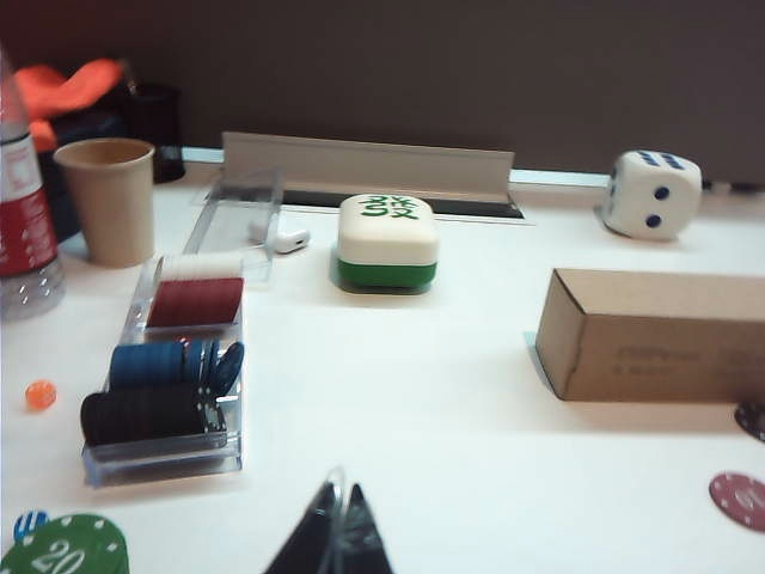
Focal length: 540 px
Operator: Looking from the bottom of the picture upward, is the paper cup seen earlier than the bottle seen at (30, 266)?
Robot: No.
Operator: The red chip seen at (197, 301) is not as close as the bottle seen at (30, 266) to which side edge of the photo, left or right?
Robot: Left.
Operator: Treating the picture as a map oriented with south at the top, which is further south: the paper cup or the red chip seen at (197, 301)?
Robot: The paper cup.
